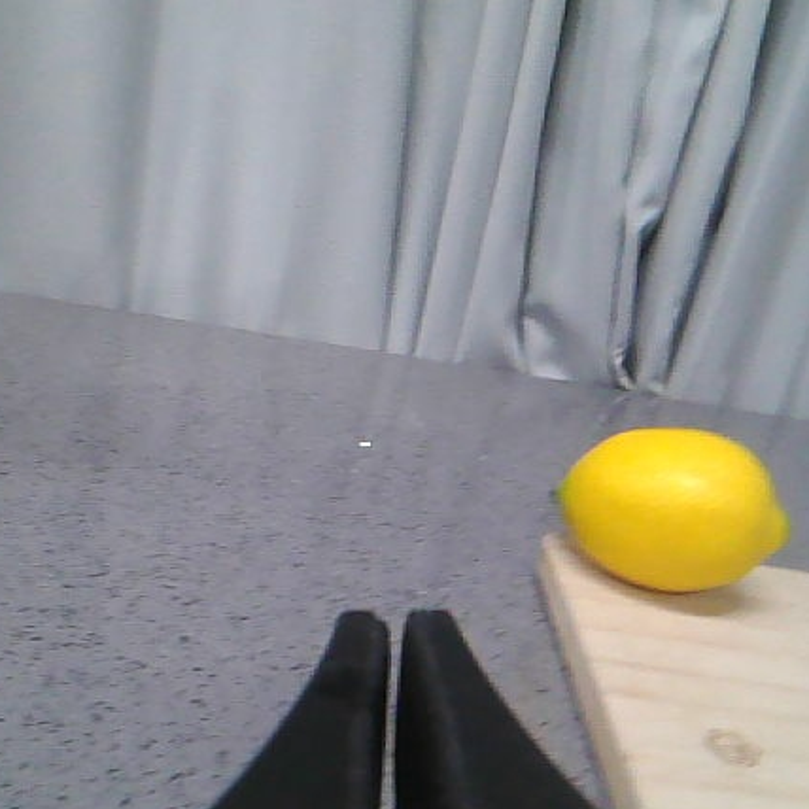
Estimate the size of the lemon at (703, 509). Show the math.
Physical size ~ 8.5 cm
Edges: (562, 509), (781, 509)
Size in the image = 781 - 562 = 219 px
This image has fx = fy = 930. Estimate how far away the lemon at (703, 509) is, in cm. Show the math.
Depth = focal length * physical size / size in the image = 930 * 8.5 / 219 = 36.1 cm
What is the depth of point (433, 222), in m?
0.70
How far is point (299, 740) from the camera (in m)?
0.08
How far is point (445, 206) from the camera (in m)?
0.69
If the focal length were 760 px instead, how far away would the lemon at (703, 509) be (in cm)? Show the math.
Depth = focal length * physical size / size in the image = 760 * 8.5 / 219 = 29.5 cm
